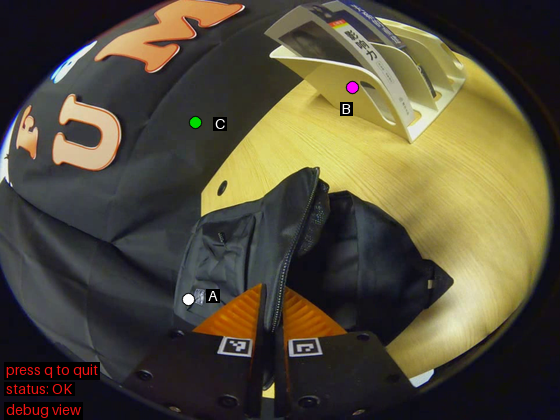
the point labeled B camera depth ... 19 centimeters.
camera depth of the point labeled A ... 30 centimeters.
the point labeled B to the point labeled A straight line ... 49 centimeters.
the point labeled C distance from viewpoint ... 48 centimeters.
